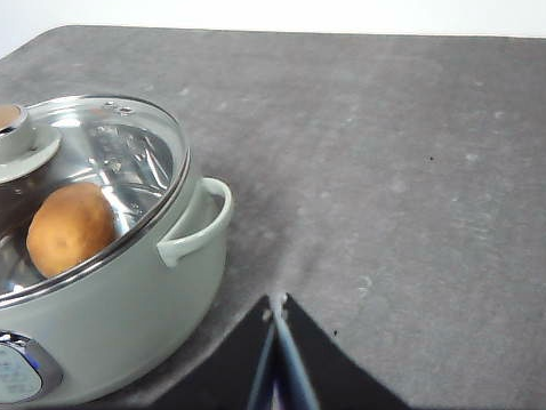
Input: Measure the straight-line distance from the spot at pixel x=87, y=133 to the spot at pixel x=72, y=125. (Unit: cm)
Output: 1.4 cm
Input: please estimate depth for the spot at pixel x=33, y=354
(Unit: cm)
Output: 32.4 cm
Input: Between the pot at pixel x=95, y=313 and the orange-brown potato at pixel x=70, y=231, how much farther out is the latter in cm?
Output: 6.6 cm
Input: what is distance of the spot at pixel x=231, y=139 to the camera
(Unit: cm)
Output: 63.1 cm
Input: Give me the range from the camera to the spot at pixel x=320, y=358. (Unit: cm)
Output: 9.5 cm
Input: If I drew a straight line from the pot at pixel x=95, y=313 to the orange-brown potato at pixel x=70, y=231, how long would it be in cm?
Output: 9.3 cm
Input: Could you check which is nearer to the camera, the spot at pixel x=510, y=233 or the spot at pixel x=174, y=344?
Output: the spot at pixel x=174, y=344
